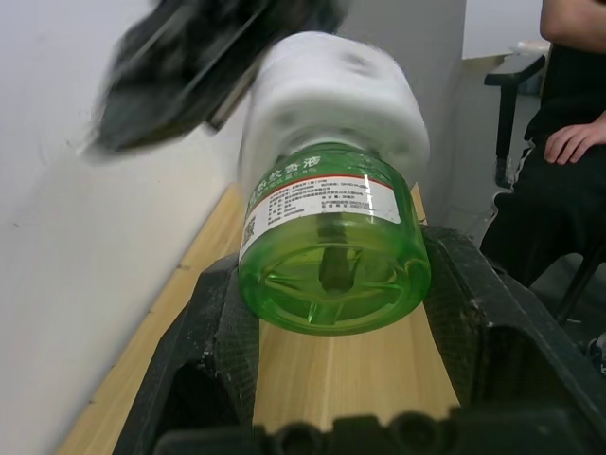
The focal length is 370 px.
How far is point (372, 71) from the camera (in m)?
0.103
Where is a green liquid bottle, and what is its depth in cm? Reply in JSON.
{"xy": [310, 246], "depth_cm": 7.1}
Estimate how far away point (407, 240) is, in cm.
7.3
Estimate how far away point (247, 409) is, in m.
0.073
